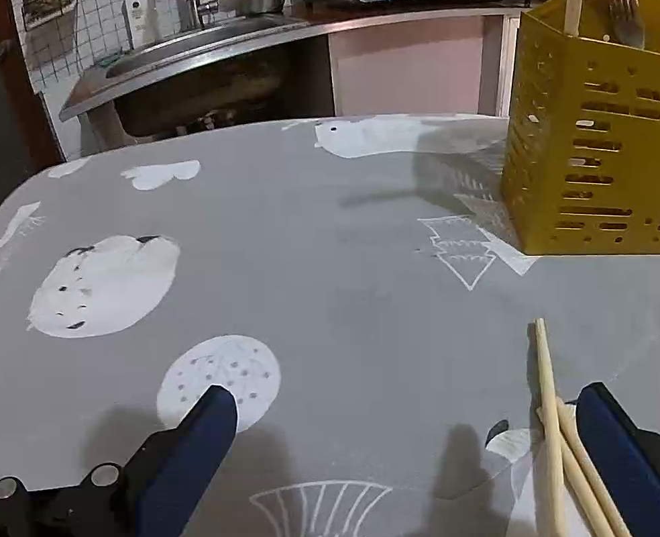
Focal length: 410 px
the surface at (108, 160) / the surface at (494, 366) distance (centimetres): 40
the surface at (108, 160)/the surface at (494, 366) closer to camera: surface at (494, 366)
the surface at (371, 320) camera range (centimetres): 20
depth reading for the surface at (545, 111) (centimetres): 17
the surface at (175, 507) distance to camera (centimetres): 8
the surface at (92, 506) depth from viewpoint (centimetres): 6
line length the surface at (371, 320) to the surface at (545, 111) (centimetres): 14
the surface at (429, 194) camera distance (centimetres): 27
